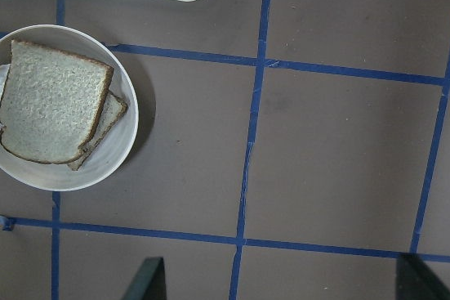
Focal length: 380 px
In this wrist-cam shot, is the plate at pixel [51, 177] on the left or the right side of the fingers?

left

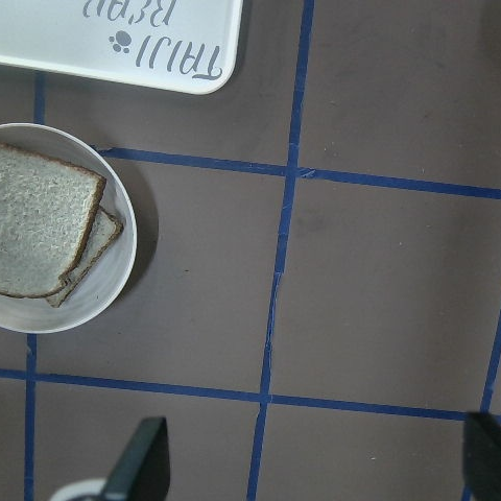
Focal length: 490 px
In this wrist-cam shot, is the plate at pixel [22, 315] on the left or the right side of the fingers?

left

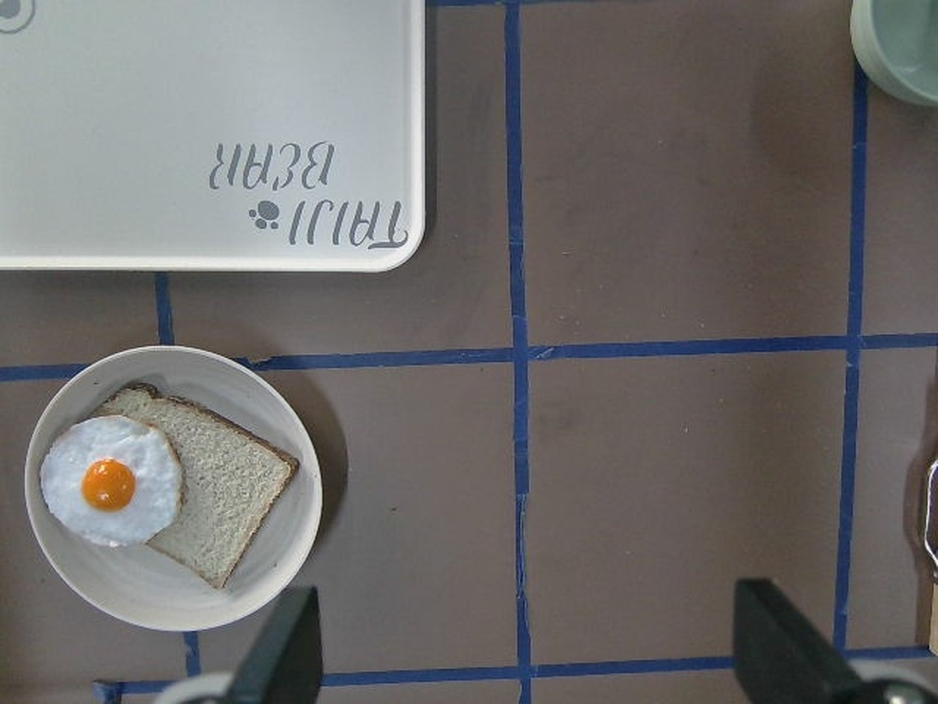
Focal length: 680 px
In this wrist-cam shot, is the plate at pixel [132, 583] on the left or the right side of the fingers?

left

